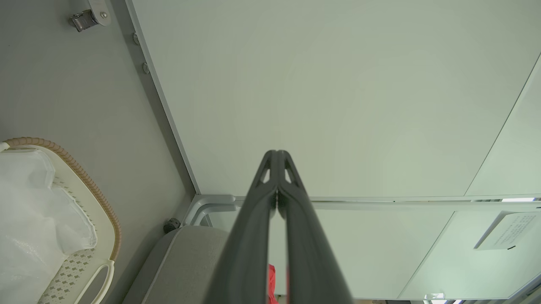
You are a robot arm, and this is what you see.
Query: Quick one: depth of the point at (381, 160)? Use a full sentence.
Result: The distance between the lens and the point at (381, 160) is 729 mm.
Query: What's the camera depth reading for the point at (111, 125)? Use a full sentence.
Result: The point at (111, 125) lies at roughly 566 mm from the camera.
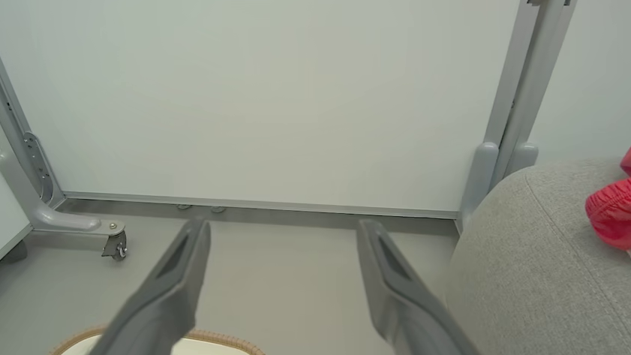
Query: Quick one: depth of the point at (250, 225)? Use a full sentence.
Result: The distance between the lens and the point at (250, 225) is 868 mm.
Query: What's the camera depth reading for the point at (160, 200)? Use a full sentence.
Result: The point at (160, 200) lies at roughly 848 mm from the camera.
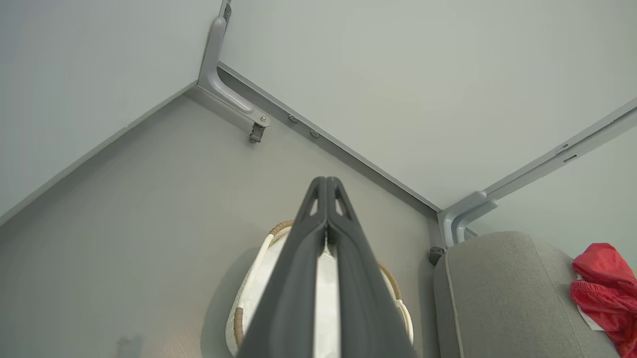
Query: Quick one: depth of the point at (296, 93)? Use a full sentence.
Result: The distance between the lens and the point at (296, 93) is 730 mm.
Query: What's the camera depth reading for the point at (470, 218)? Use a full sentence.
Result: The point at (470, 218) lies at roughly 906 mm from the camera.
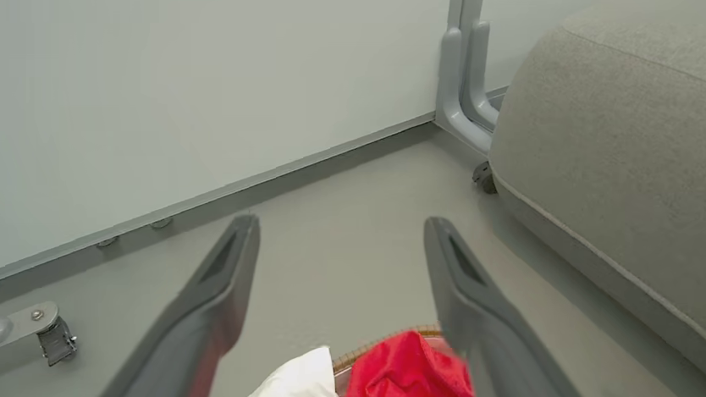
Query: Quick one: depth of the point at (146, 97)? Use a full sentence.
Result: The distance between the lens and the point at (146, 97) is 537 mm.
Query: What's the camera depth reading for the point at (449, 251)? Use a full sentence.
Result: The point at (449, 251) lies at roughly 90 mm from the camera.
